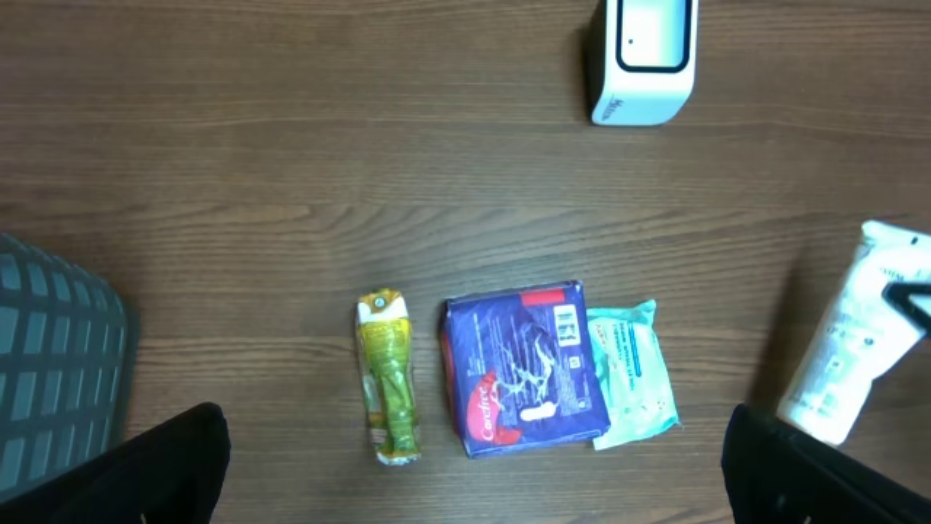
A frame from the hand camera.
If a text caption were centered exactly between the crinkled pale green wipes packet near [632, 373] and the white tube, on which side of the caption would the crinkled pale green wipes packet near [632, 373] be: left or right? Answer: Left
If you guide a person sharing the camera's view toward the white tube by clock directions, with 12 straight ahead, is it closer to 9 o'clock or 3 o'clock? Answer: 3 o'clock
